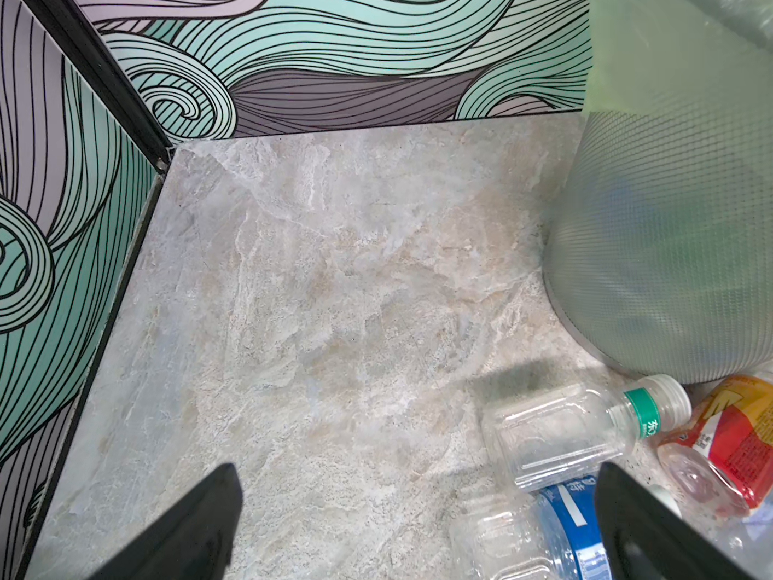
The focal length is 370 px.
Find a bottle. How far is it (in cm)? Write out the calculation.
Pixel: (623, 417)
Opposite edges: (489, 455), (688, 399)
Size in the image = √((688 - 489)² + (455 - 399)²) = 207 px
Actual size ≈ 16.2 cm
Distance from the camera = focal length · actual size / size in the image = 370 · 16.2 / 207 = 29.0 cm
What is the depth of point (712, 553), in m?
0.065
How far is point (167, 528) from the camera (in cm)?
6.9
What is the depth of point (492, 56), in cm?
49.3
